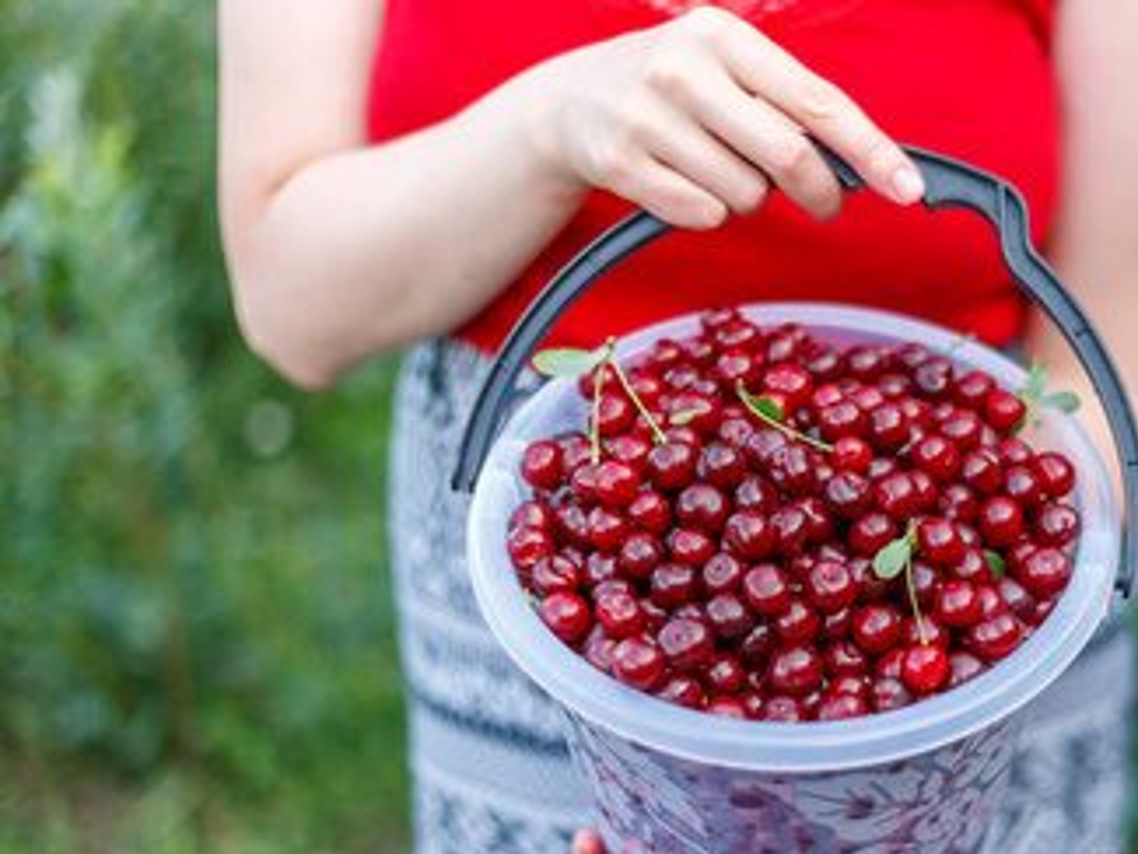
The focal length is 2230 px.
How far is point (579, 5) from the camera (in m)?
0.816
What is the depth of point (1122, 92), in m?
0.870
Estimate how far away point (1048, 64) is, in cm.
88.6
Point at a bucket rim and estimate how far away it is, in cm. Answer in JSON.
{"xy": [810, 736], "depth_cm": 69.0}
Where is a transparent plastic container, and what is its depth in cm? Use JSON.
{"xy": [793, 782], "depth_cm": 71.3}
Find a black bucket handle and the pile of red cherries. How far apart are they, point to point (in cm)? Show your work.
Black bucket handle: at (936, 194), depth ≈ 72.7 cm
Pile of red cherries: at (796, 526), depth ≈ 72.6 cm
Difference across the image ≈ 11.8 cm
Depth difference = 72.7 − 72.6 = 0.1 cm
Total distance = √(difference across the image² + depth difference²) = √(11.8² + 0.1²) = 11.8 cm
